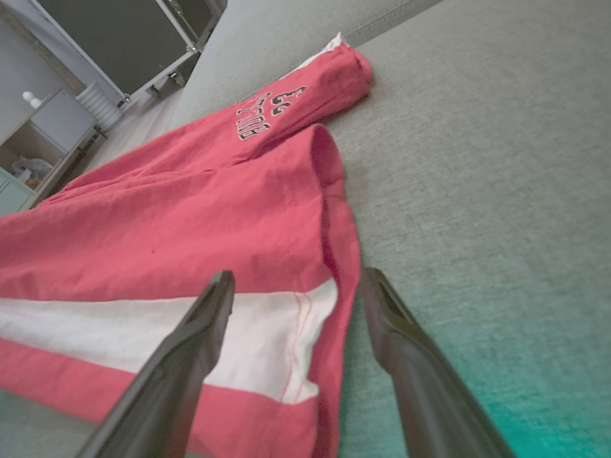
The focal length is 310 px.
Estimate, in the real 3D scene, the distance from the surface at [191, 138] to the surface at [56, 23].

roughly 272.4 cm

Distance, the surface at [183, 294] to the surface at [83, 286]?

roughly 6.5 cm

Checking: how far is the surface at [183, 294] from my camera right now?

roughly 13.9 cm

How far does the surface at [83, 286] lie from the point of view of this shot?

roughly 15.8 cm

The surface at [130, 270] and the surface at [159, 80]: which one is nearer to the camera?

the surface at [130, 270]

From this vantage point, how far off is the surface at [191, 138]?

roughly 24.2 cm

